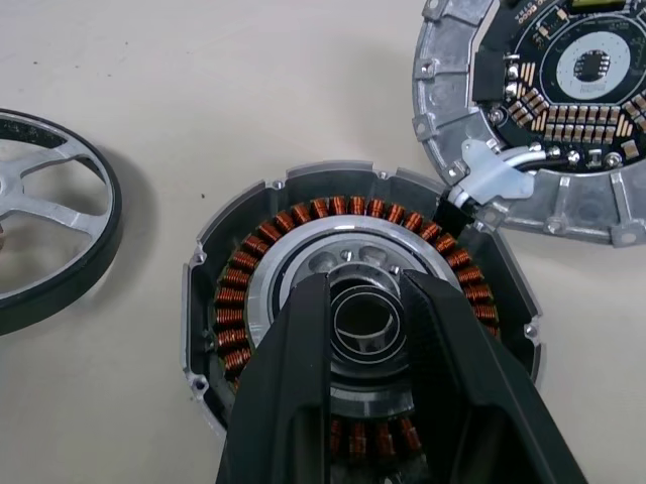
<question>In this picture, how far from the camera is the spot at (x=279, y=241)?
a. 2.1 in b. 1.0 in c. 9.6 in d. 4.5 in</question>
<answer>d.</answer>
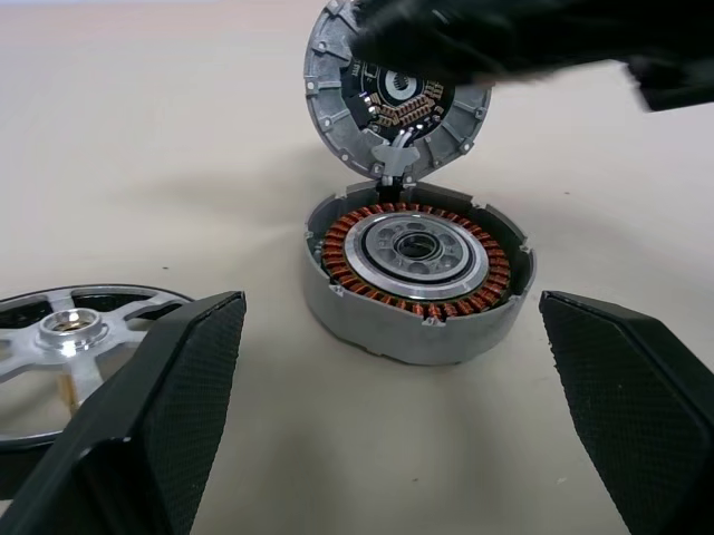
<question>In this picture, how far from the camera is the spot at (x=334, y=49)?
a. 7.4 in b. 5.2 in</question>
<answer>a.</answer>
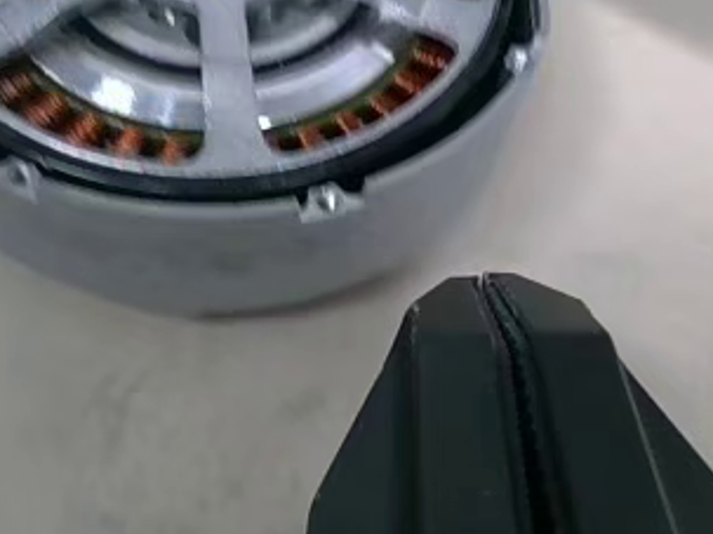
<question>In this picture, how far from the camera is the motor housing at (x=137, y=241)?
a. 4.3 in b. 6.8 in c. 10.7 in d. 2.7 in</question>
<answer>a.</answer>
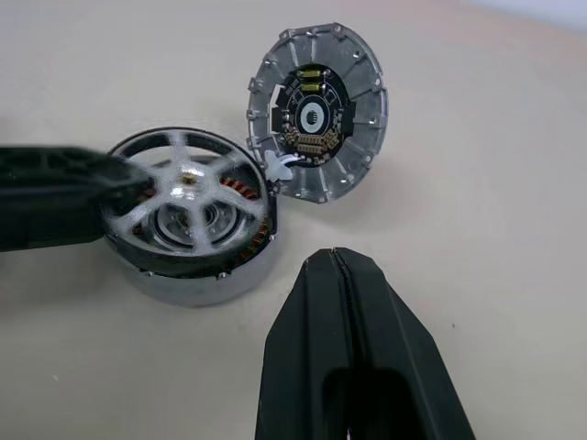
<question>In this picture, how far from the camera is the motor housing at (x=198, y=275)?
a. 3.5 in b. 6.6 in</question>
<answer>b.</answer>
